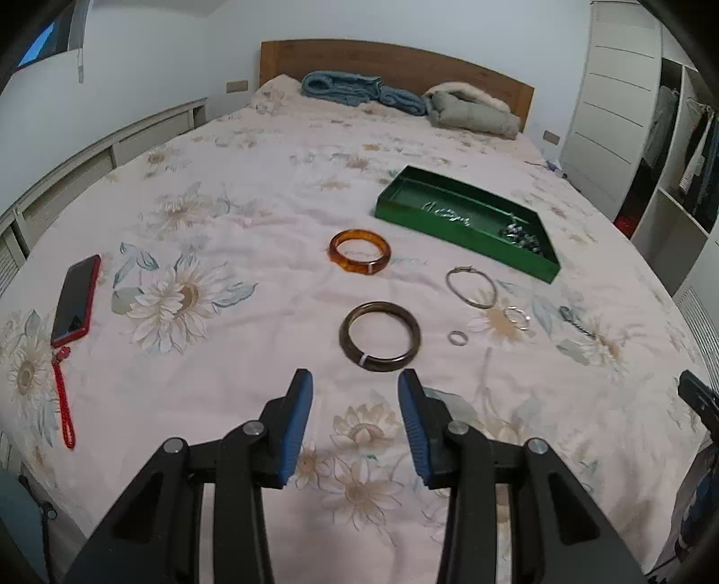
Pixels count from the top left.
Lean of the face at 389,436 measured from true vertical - 90 deg
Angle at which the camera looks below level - 45 deg
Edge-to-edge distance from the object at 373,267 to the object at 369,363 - 5 cm
